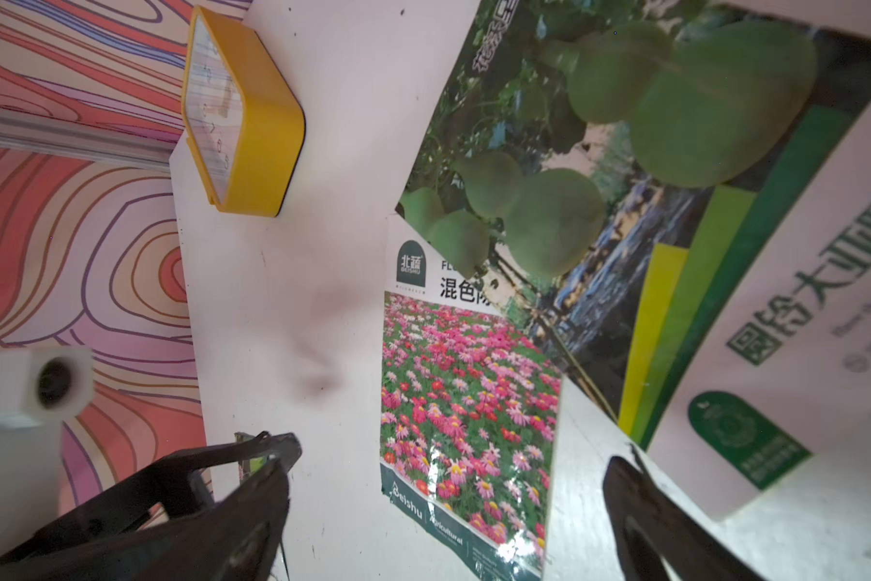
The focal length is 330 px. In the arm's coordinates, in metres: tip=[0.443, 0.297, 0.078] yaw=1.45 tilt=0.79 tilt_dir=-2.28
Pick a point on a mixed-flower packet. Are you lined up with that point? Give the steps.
Mixed-flower packet: pixel (469, 382)
Spot straight below the gripper: (545, 406)
Offset right in the picture ≈ -0.042 m
Offset up in the picture ≈ 0.001 m
Picture right, in the arm's axes = (cos(yaw), sin(yaw)) = (cos(1.45), sin(1.45)) = (0.121, 0.993)
Picture up, in the arm's axes = (-sin(yaw), cos(yaw)) = (-0.993, 0.121)
Move = offset right · picture right + offset up · picture up = -0.042 · (0.121, 0.993) + 0.001 · (-0.993, 0.121) = (-0.006, -0.042) m
Target = tip + move = (0.443, 0.297) + (-0.006, -0.042) = (0.437, 0.255) m
Length of the move = √((-0.006)² + (-0.042)²) = 0.042 m
Lined up (within 0.02 m)? 0.042 ≥ 0.02, so no
